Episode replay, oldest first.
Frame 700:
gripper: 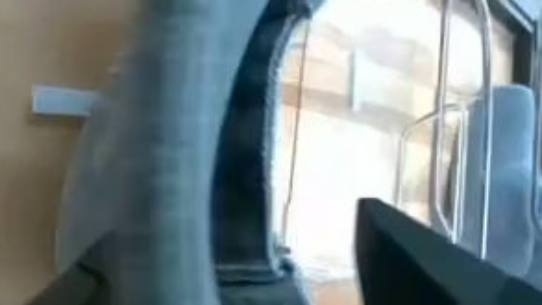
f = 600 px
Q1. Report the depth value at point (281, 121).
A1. 333mm

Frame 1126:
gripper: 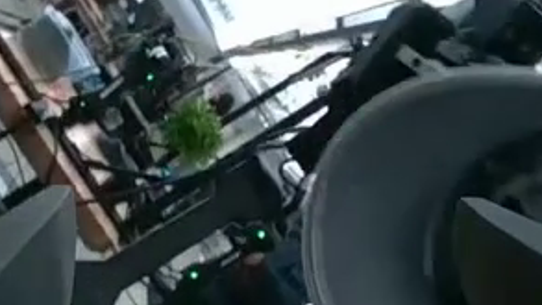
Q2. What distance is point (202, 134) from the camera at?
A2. 1892mm

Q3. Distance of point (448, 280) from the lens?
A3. 268mm

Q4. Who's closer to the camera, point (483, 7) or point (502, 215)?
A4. point (502, 215)

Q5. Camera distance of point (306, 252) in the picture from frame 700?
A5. 355mm

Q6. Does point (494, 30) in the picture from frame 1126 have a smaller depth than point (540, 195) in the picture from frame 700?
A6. yes

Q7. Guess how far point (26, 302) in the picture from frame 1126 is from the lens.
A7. 74mm

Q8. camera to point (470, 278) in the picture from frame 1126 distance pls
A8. 102mm

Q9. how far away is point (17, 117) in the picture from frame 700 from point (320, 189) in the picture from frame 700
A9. 203mm

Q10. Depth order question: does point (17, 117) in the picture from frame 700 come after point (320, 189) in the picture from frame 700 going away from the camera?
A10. no

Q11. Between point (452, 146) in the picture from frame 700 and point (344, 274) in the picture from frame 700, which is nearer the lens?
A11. point (344, 274) in the picture from frame 700

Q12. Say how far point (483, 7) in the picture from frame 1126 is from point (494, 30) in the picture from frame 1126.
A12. 20mm

